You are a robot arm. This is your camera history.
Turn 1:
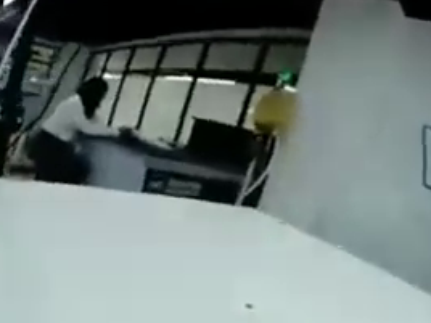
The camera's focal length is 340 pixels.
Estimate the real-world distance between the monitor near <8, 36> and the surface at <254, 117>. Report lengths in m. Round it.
2.3 m
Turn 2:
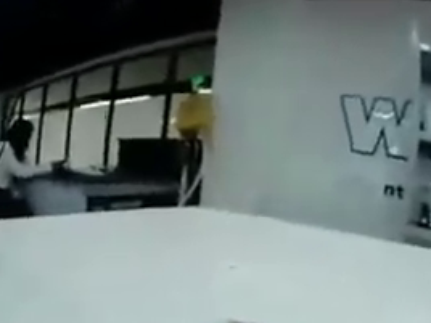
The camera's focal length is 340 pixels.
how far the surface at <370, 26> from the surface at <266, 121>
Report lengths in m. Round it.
1.3 m
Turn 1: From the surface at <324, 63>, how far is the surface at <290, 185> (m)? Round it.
1.1 m
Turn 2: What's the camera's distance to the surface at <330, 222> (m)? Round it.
2.5 m
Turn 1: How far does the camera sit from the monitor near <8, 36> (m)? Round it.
0.5 m
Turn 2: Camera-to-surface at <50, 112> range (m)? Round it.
4.9 m
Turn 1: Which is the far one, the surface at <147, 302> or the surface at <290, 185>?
the surface at <290, 185>
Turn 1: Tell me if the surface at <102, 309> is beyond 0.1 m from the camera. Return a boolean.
true
